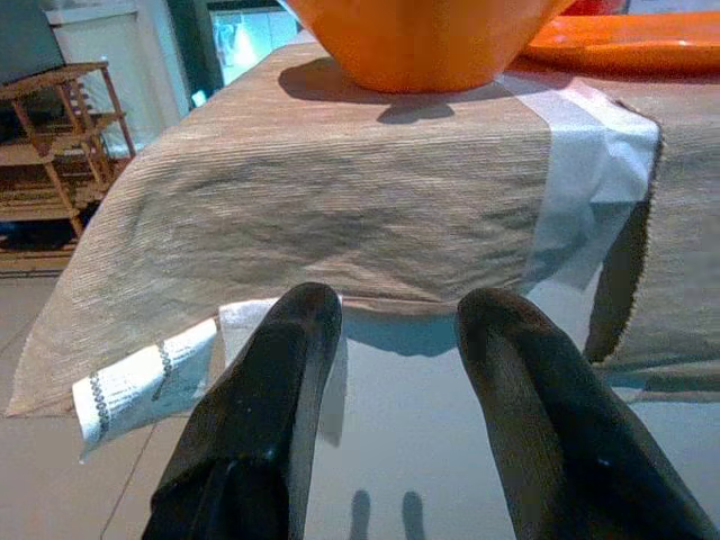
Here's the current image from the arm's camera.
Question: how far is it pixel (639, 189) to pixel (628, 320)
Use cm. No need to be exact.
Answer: 7 cm

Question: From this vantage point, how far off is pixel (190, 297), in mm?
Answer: 237 mm

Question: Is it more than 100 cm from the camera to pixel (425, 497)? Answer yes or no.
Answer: No

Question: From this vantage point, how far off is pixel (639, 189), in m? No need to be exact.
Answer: 0.21 m

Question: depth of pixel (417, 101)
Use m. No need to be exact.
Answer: 0.25 m

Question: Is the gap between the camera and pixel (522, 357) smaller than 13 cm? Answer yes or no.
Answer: Yes

